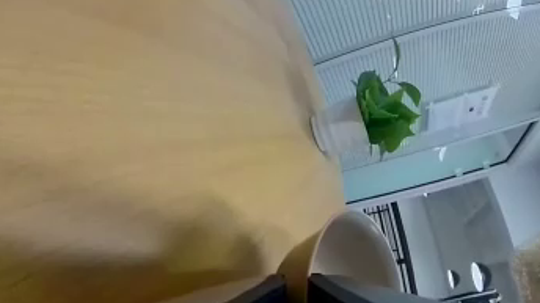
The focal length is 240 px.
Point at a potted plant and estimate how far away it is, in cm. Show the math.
Position in the image: (385, 113)
Endpoints: (356, 93), (402, 142)
Apparent span = sqrt((402 - 356)^2 + (142 - 93)^2) = 67 px
True span: about 11.7 cm
Depth = focal length * true span / apparent span = 240 * 11.7 / 67 = 41.9 cm
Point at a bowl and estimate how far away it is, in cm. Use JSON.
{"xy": [352, 247], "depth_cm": 15.3}
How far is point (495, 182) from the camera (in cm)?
216.9
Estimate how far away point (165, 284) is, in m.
0.098
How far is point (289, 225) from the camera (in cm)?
24.6
